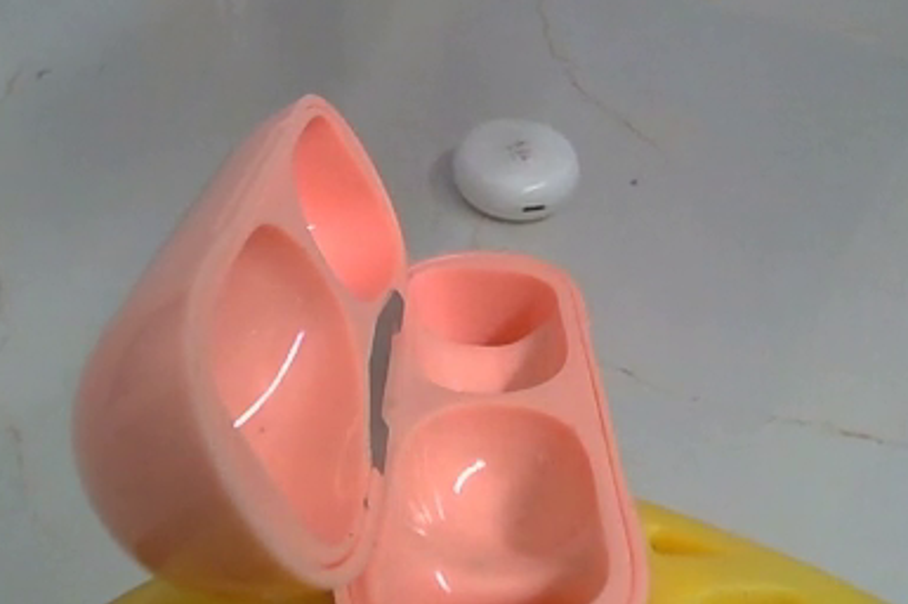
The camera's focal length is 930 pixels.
The answer for where the salmon-pink plastic charging case at (484,567) is vertically in the image relative to the small white disc is down.
Pushing the salmon-pink plastic charging case at (484,567) to the small white disc moves it, in depth from the camera, farther
